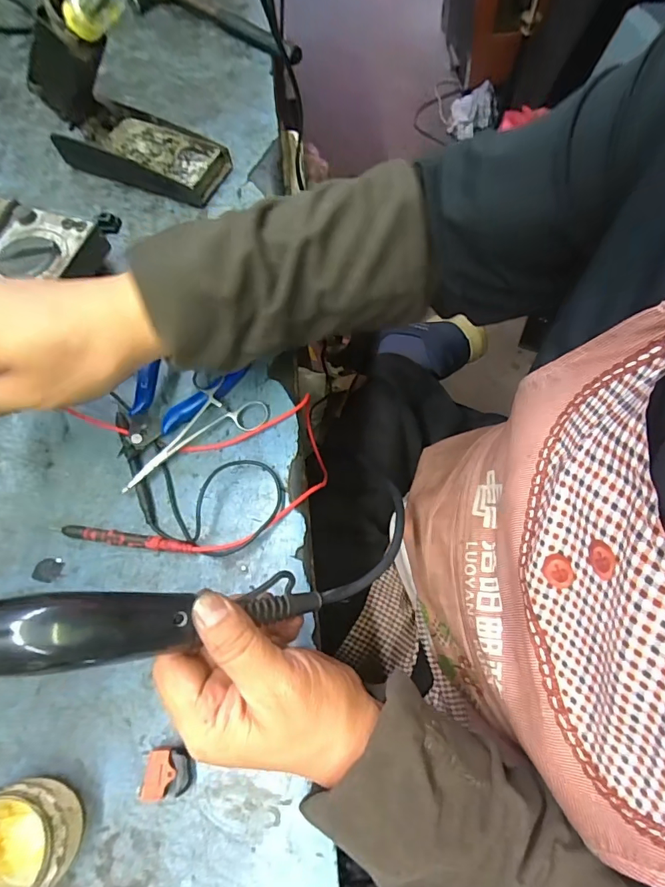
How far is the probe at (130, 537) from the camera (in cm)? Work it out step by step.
Edges: (60, 531), (188, 547)
Real size ≈ 9.6 cm
Size in pixels = √((188 - 60)² + (547 - 531)²) = 129 px
Focal length ≈ 460 px
Distance from the camera = focal length × real size / size in pixels = 460 × 9.6 / 129 = 34.2 cm
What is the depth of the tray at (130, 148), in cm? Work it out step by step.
Edges: (52, 133), (218, 188)
Real size ≈ 17.9 cm
Size in pixels = √((218 - 52)² + (188 - 133)²) = 175 px
Distance from the camera = focal length × real size / size in pixels = 460 × 17.9 / 175 = 47.1 cm
